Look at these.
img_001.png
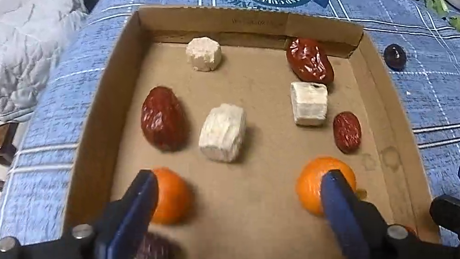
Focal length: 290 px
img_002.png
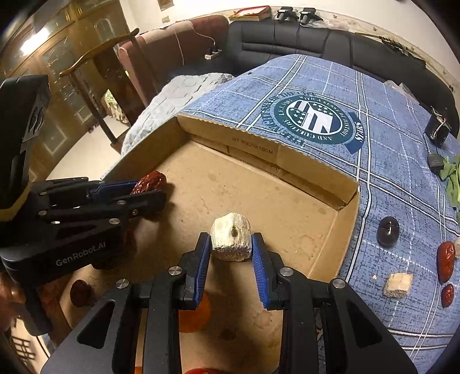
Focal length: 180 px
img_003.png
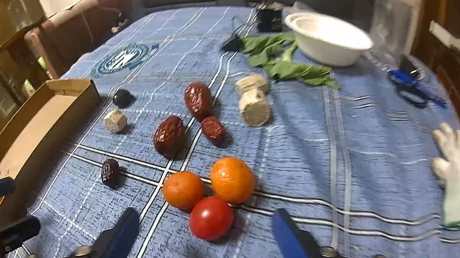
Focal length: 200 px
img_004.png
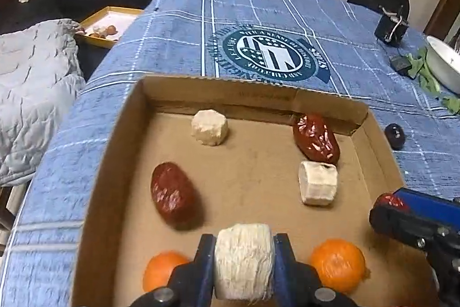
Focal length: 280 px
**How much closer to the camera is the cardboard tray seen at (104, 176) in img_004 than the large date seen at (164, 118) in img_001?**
2.4 centimetres.

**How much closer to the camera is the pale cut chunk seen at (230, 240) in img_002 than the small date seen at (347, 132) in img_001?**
8.1 centimetres.

